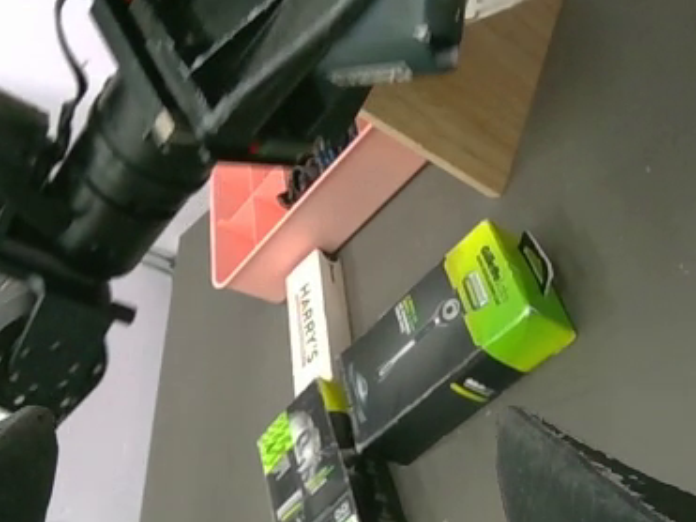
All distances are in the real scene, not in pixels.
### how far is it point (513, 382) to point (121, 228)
About 12.8 inches

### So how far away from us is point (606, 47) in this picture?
About 24.2 inches

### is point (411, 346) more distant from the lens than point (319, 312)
No

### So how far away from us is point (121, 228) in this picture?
About 13.0 inches

